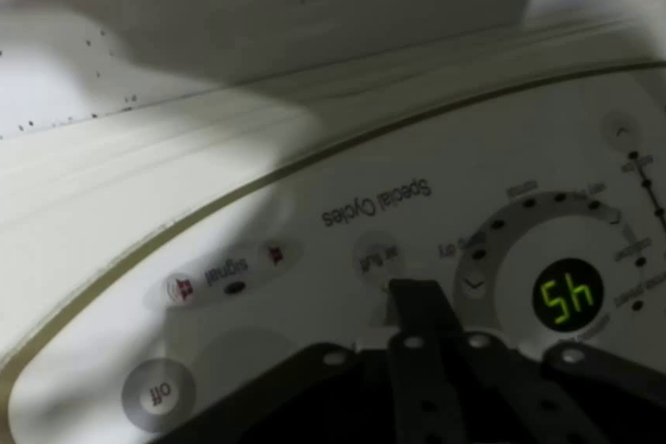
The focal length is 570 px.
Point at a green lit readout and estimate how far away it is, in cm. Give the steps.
Pixel: (568, 294)
Edge pixels: (543, 270), (593, 320)
Apparent span = sqrt((593 - 543)^2 + (320 - 270)^2) = 71 px
True span: about 2.7 cm
Distance from the camera = focal length * true span / apparent span = 570 * 2.7 / 71 = 21.7 cm
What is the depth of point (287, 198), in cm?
17.8
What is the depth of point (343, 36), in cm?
18.8
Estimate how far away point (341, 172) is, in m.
0.186
